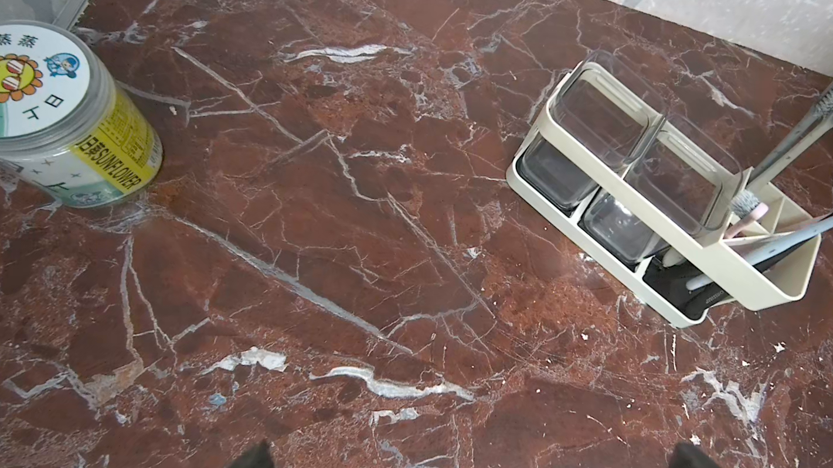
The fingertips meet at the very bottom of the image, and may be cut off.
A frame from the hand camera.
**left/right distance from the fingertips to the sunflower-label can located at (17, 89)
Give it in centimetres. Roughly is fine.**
Left 26 cm.

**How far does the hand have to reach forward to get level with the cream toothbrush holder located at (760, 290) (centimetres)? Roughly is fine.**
18 cm.

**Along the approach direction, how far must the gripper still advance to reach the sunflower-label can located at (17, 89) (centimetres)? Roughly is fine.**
18 cm.

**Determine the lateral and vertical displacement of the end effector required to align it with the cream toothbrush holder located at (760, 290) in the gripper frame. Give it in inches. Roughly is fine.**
Right 8 in; down 3 in.

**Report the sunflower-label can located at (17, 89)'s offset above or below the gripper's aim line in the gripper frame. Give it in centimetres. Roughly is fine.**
Up 6 cm.

